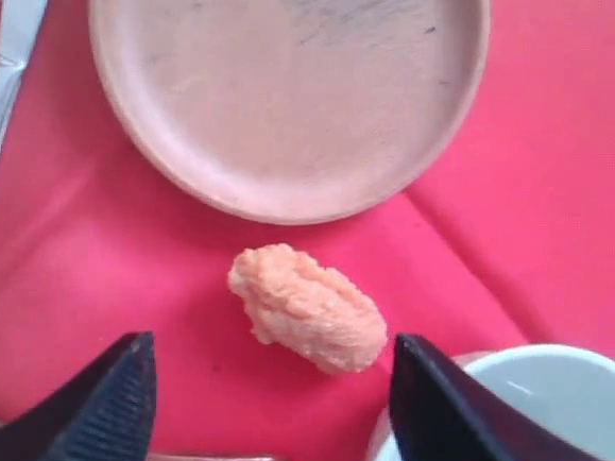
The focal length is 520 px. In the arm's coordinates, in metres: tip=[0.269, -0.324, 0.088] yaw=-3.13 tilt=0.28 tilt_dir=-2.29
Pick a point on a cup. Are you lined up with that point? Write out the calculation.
Cup: at (562, 385)
Spot straight below the gripper: (239, 285)
Offset right in the image ≈ 0.123 m
Offset up in the image ≈ -0.038 m
Image right, in the arm's axes = (cos(yaw), sin(yaw)) = (cos(-3.13), sin(-3.13)) = (-1.000, -0.012)
Image up, in the arm's axes = (-sin(yaw), cos(yaw)) = (0.012, -1.000)
Move = offset right × image right + offset up × image up = 0.123 × (-1.000, -0.012) + (-0.038) × (0.012, -1.000) = (-0.123, 0.037) m
New position = tip + move = (0.269, -0.324) + (-0.123, 0.037) = (0.146, -0.287) m
Length of the move = √((-0.123)² + 0.037²) = 0.128 m
Lined up (within 0.02 m)? 0.128 ≥ 0.02, so no
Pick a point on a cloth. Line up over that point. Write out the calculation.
Cloth: at (485, 257)
Spot straight below the gripper: (239, 285)
Offset right in the image ≈ 0.111 m
Offset up in the image ≈ 0.004 m
Image right, in the arm's axes = (cos(yaw), sin(yaw)) = (cos(-3.13), sin(-3.13)) = (-1.000, -0.012)
Image up, in the arm's axes = (-sin(yaw), cos(yaw)) = (0.012, -1.000)
Move = offset right × image right + offset up × image up = 0.111 × (-1.000, -0.012) + 0.004 × (0.012, -1.000) = (-0.111, -0.005) m
New position = tip + move = (0.269, -0.324) + (-0.111, -0.005) = (0.158, -0.329) m
Length of the move = √((-0.111)² + (-0.005)²) = 0.111 m
Already lined up (within 0.02 m)? 0.111 ≥ 0.02, so no
